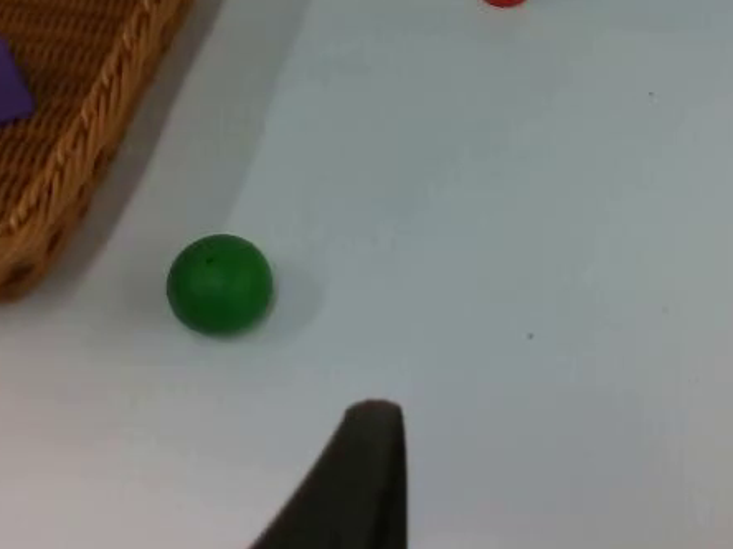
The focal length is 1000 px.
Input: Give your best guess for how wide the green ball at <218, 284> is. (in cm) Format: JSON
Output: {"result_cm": 4.4}
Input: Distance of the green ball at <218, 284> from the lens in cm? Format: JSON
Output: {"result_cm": 41.9}
